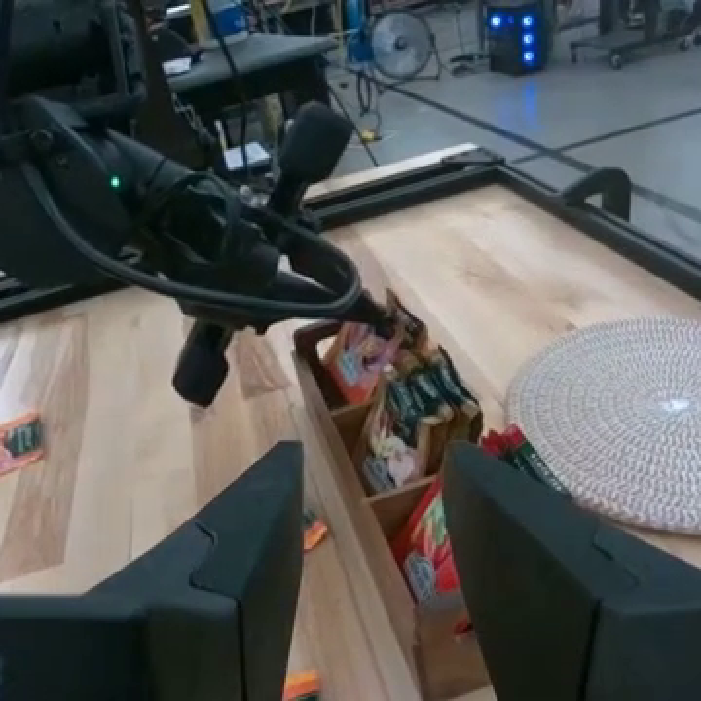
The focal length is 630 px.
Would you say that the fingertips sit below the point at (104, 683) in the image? no
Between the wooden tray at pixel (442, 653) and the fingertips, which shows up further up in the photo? the fingertips
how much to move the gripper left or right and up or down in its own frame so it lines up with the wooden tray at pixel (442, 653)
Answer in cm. 4 cm to the right, 15 cm down
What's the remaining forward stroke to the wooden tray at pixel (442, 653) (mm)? 106 mm
